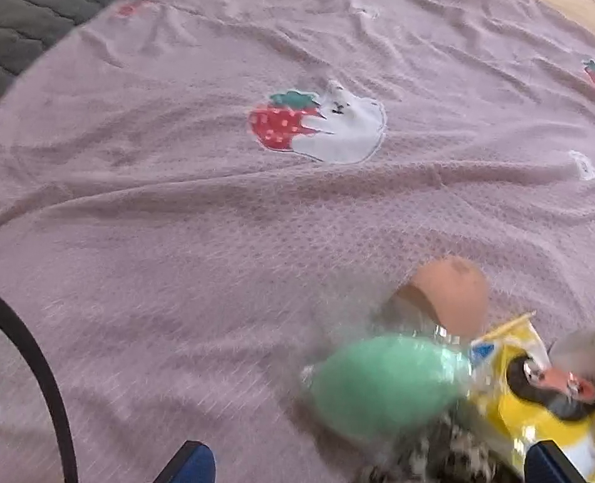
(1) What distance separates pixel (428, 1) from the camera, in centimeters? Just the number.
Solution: 39.0
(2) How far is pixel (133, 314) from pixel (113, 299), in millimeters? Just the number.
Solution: 15
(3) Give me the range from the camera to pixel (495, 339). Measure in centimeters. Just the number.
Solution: 15.9
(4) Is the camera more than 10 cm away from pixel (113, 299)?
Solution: Yes
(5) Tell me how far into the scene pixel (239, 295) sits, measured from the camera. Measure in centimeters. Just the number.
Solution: 17.4
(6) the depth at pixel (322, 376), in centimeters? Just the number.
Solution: 14.2
